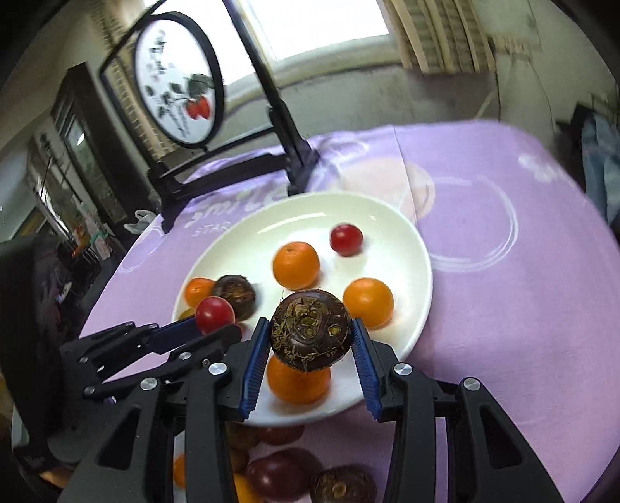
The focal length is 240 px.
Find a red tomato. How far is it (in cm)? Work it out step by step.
Position in the image: (345, 236)
Endpoints: (329, 240), (362, 240)
Span in the image = 362 - 329 = 33 px
Actual span ≈ 3.2 cm
Distance from the camera = focal length × actual span / span in the image = 240 × 3.2 / 33 = 23.3 cm
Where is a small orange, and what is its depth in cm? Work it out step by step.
Position in the image: (295, 266)
Endpoints: (272, 265), (319, 265)
Span in the image = 319 - 272 = 47 px
Actual span ≈ 4.4 cm
Distance from the camera = focal length × actual span / span in the image = 240 × 4.4 / 47 = 22.5 cm
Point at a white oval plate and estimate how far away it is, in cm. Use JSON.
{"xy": [395, 255], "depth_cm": 20.9}
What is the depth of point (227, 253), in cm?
29.0
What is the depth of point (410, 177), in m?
0.280
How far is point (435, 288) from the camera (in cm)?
18.2
